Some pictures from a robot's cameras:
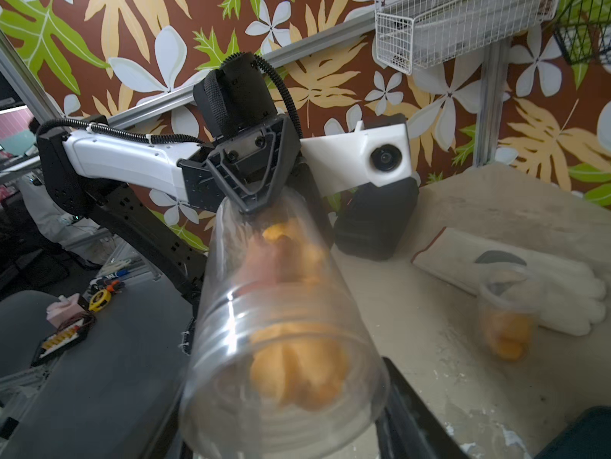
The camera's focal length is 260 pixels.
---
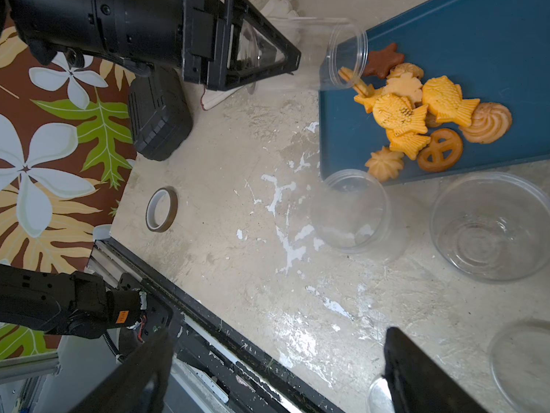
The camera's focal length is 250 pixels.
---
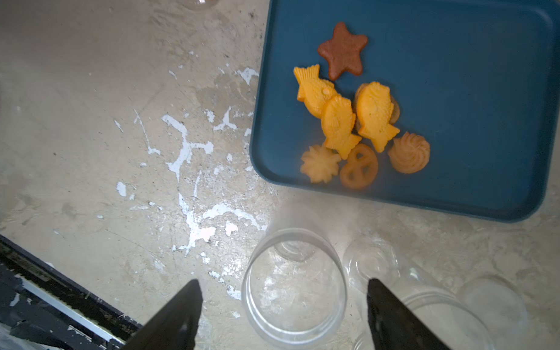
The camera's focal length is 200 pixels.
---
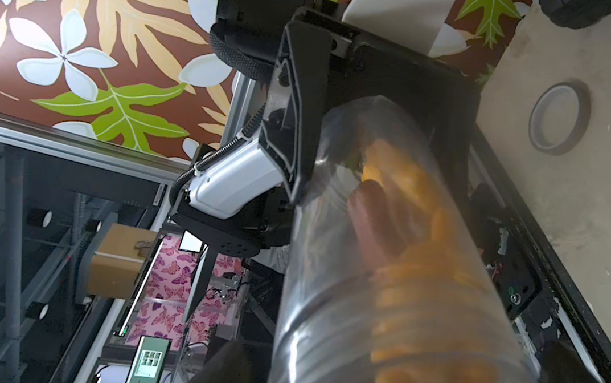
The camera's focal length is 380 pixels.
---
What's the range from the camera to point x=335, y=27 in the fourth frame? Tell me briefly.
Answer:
Roughly 7.6 inches from the viewpoint.
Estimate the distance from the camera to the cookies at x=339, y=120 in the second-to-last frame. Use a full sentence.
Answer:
The camera is 7.9 inches from the cookies at x=339, y=120 in the second-to-last frame.
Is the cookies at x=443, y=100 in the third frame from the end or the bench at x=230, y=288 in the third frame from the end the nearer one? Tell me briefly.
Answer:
The cookies are closest.
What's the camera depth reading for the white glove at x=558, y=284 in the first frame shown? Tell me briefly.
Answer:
17.3 inches.
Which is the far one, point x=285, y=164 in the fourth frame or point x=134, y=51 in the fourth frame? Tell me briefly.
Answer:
Point x=134, y=51 in the fourth frame is deeper.
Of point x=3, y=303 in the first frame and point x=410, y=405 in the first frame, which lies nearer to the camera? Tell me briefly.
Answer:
Point x=410, y=405 in the first frame is in front.
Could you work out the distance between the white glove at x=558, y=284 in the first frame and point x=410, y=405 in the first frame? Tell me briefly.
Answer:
It's about 20.3 inches.
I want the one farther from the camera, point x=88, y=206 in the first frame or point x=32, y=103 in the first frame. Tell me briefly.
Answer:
The more distant is point x=32, y=103 in the first frame.
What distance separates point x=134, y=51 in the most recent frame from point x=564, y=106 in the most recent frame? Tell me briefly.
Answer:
I'd say 26.6 inches.
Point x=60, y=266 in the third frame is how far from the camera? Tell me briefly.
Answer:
It's roughly 10.2 inches from the lens.
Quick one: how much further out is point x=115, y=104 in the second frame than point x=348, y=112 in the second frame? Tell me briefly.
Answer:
Approximately 12.5 inches.
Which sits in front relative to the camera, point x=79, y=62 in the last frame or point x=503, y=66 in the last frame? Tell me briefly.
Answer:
Point x=503, y=66 in the last frame sits closer.
